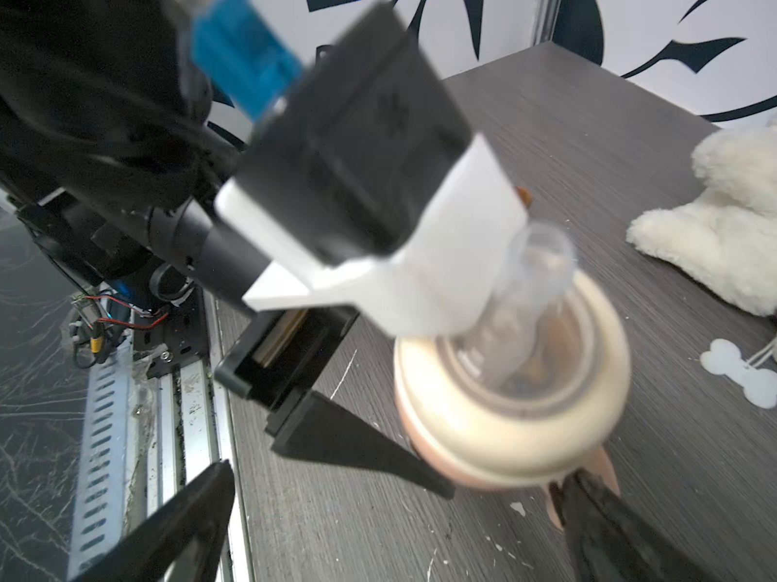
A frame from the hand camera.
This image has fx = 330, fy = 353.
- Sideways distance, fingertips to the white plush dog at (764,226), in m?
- Right by 0.284m.
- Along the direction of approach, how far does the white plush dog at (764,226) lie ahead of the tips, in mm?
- 195mm.
